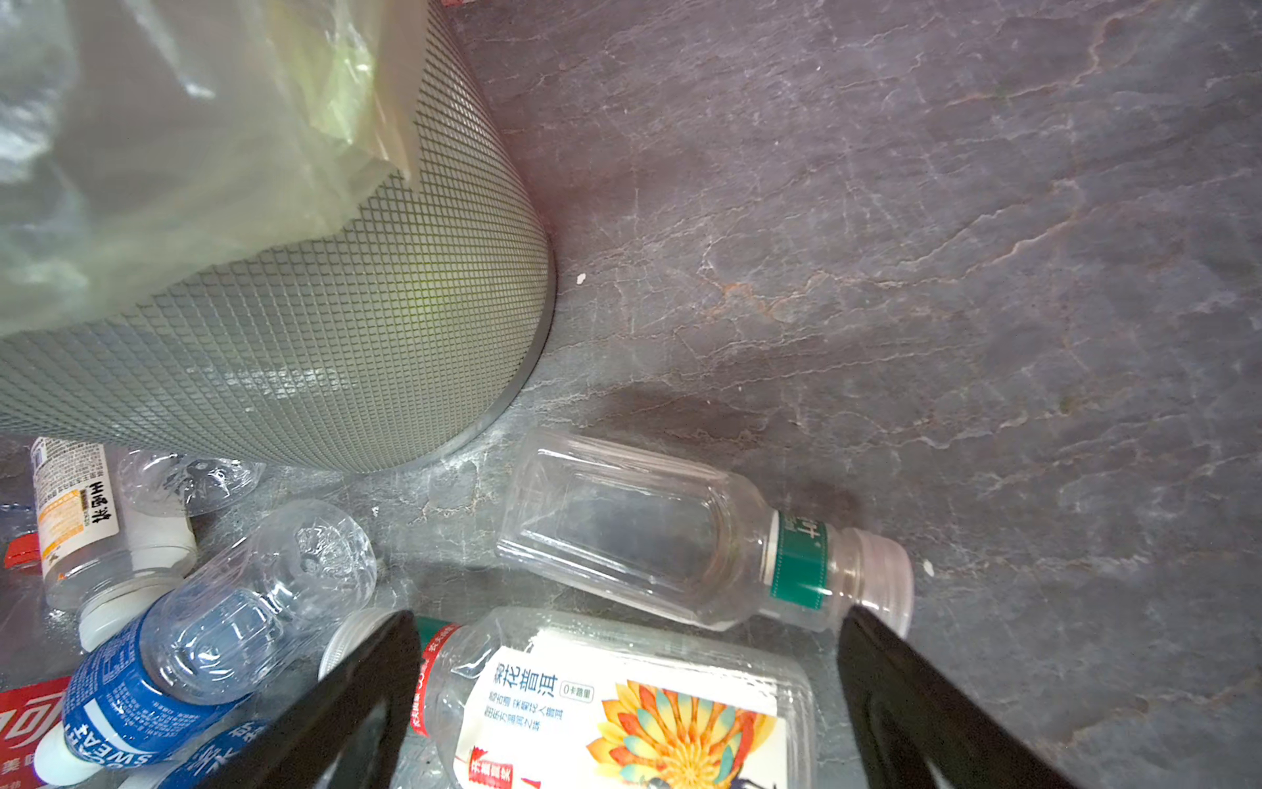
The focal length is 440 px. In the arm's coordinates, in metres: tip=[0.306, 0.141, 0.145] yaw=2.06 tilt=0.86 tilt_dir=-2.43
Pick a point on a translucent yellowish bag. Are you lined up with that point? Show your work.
Translucent yellowish bag: at (198, 171)
Spot straight below the gripper: (672, 603)
Error right in the picture ≈ -0.054 m
Error up in the picture ≈ 0.069 m
Picture right, in the arm's axes = (cos(yaw), sin(yaw)) = (cos(2.06), sin(2.06)) = (-0.470, 0.883)
Picture up, in the arm's axes = (-sin(yaw), cos(yaw)) = (-0.883, -0.470)
Move = error right × picture right + error up × picture up = -0.054 × (-0.470, 0.883) + 0.069 × (-0.883, -0.470) = (-0.036, -0.080) m
New position = tip + move = (0.306, 0.141) + (-0.036, -0.080) = (0.270, 0.061) m
Distance to move = √((-0.036)² + (-0.080)²) = 0.088 m
Lined up (within 0.02 m)? 0.088 ≥ 0.02, so no
